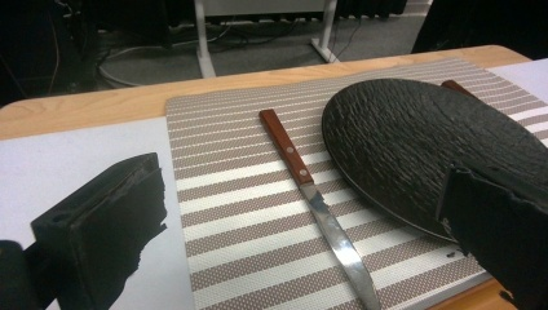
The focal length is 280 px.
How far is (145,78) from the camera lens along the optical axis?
5.044 feet

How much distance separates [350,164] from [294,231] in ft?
0.236

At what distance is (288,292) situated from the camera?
0.173m

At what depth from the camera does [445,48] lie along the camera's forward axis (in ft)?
4.252

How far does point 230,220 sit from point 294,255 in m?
0.052

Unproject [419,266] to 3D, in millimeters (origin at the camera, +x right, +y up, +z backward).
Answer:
(99, -76, -190)

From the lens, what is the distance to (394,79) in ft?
1.049

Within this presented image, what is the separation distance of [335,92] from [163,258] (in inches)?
10.19

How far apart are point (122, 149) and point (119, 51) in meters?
1.804

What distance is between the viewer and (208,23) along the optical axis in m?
1.941

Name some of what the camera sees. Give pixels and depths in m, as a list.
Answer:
- knife [313,199]: 0.217 m
- plate [427,141]: 0.271 m

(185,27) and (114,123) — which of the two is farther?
(185,27)

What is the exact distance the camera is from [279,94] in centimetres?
33.1

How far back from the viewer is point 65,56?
1.136 metres

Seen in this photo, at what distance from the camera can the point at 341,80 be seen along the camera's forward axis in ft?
1.230

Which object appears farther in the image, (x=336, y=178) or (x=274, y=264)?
(x=336, y=178)

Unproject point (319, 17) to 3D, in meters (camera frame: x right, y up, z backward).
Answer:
(0.344, 1.038, -2.101)

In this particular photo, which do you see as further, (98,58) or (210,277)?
(98,58)
